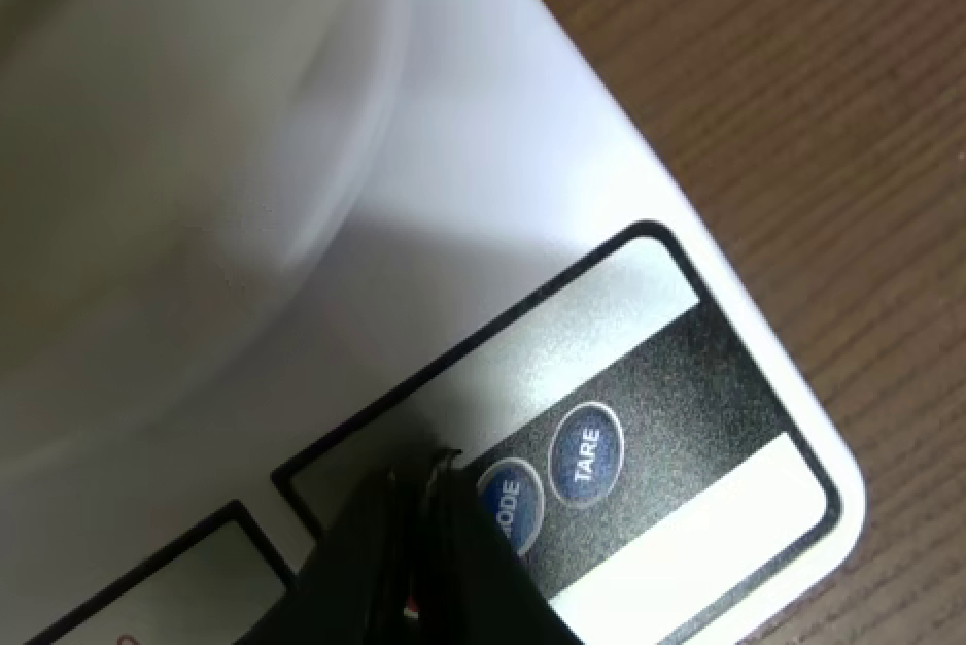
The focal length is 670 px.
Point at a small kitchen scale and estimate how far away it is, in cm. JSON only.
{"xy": [520, 324], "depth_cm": 9.6}
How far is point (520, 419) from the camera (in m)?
0.096
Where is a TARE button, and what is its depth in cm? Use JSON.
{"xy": [583, 448], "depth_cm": 9.6}
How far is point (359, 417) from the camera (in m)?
0.095
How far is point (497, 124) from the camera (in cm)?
9.8
